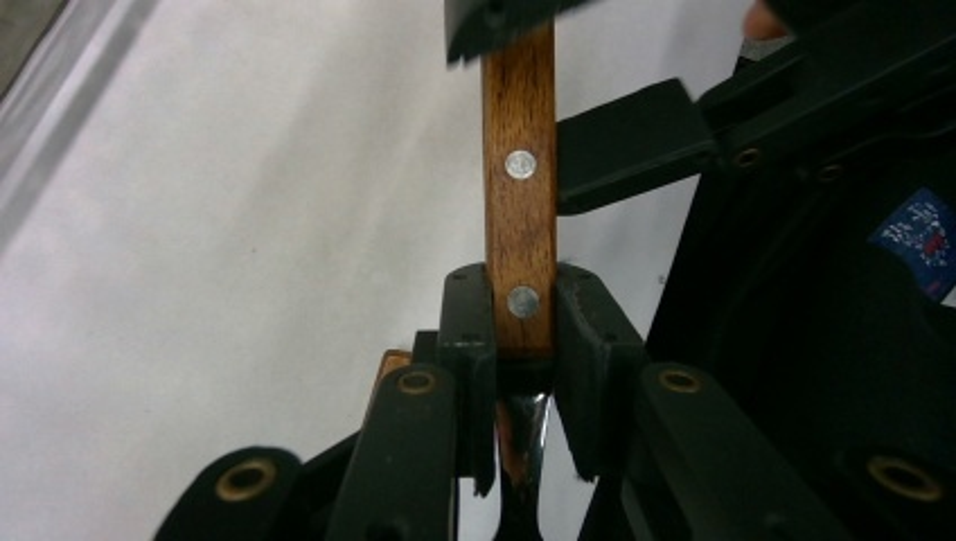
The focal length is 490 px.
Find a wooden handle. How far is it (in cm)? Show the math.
Location: (515, 68)
Opposite edges: (485, 191), (555, 191)
Size in the image = 555 - 485 = 70 px
Real size: about 1.2 cm
Distance = focal length * real size / size in the image = 490 * 1.2 / 70 = 8.4 cm
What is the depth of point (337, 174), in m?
0.180
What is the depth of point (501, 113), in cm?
8.3
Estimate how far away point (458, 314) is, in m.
0.082
